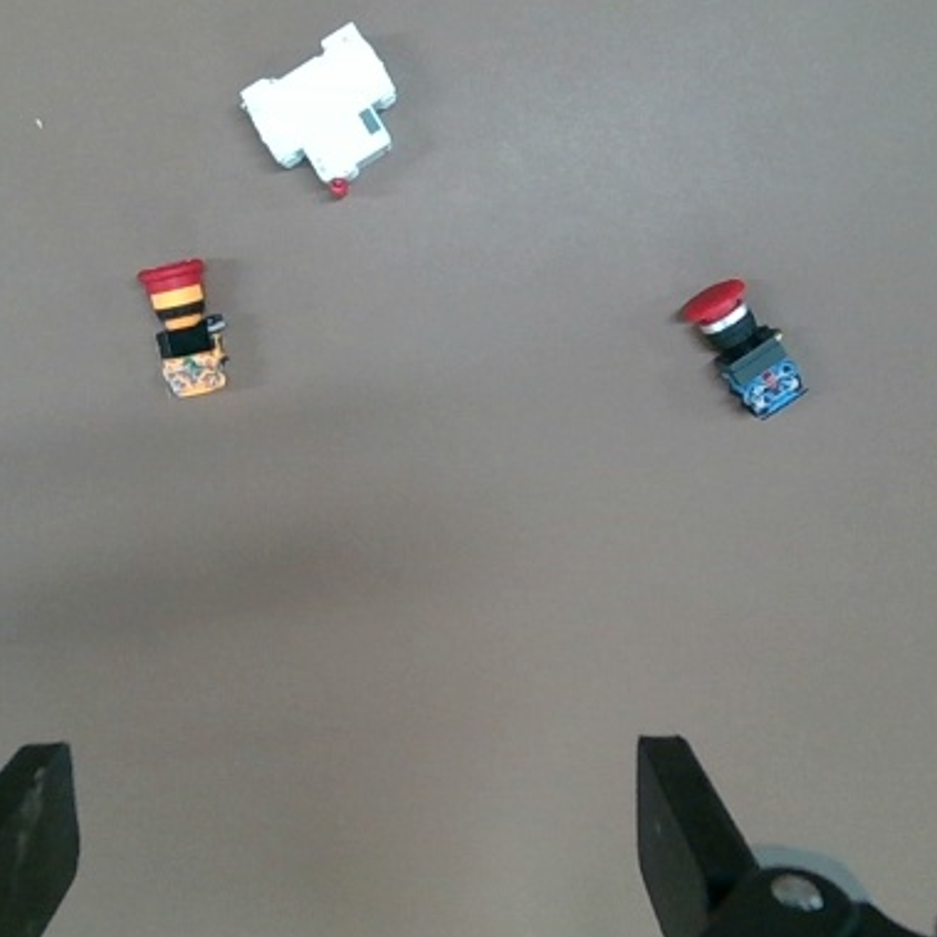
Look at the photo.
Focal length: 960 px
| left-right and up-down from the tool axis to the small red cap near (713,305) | Right 18.4 centimetres, then up 7.4 centimetres. |
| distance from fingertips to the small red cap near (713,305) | 44.2 centimetres. |
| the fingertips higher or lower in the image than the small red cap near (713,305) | Lower. |
